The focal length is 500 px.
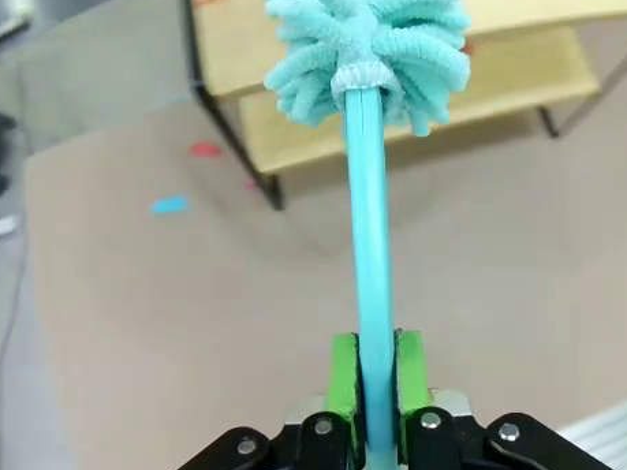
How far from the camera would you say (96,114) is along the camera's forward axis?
1.75m

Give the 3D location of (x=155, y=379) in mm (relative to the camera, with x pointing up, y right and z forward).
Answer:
(-198, -219, 640)

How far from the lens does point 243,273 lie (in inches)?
25.74

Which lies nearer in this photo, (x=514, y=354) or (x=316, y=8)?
(x=316, y=8)

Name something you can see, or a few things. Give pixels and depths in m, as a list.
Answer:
- fluffy duster (368, 7): 0.128 m

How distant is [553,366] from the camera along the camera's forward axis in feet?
1.95

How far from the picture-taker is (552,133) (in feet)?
2.12

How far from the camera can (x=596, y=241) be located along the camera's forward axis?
61.5 cm

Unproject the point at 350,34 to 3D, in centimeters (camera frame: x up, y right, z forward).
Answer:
(5.4, 1.0, 12.7)

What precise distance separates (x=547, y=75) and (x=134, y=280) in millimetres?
594

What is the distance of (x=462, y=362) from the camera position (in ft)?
1.99

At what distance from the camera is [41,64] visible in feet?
5.99

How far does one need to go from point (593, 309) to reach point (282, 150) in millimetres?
466

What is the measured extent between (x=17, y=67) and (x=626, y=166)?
2.25 metres

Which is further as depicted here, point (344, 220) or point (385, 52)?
point (344, 220)

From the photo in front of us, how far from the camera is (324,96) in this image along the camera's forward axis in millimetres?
146

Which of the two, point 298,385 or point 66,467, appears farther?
point 66,467

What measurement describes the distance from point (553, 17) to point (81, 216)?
0.66 metres
